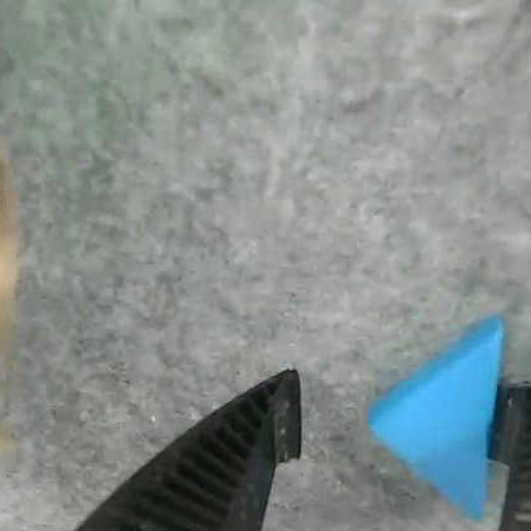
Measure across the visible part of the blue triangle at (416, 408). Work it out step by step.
Real size ≈ 2.5 cm
Endpoints: (373, 403), (494, 417)
Size in pixels = √((494 - 373)² + (417 - 403)²) = 122 px
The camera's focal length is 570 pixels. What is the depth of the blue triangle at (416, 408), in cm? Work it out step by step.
Distance from the camera = focal length × real size / size in pixels = 570 × 2.5 / 122 = 11.7 cm
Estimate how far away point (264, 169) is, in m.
0.10
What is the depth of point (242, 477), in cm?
9.5
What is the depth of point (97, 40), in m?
0.10
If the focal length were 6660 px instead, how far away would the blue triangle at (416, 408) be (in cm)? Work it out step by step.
Distance from the camera = focal length × real size / size in pixels = 6660 × 2.5 / 122 = 136.5 cm
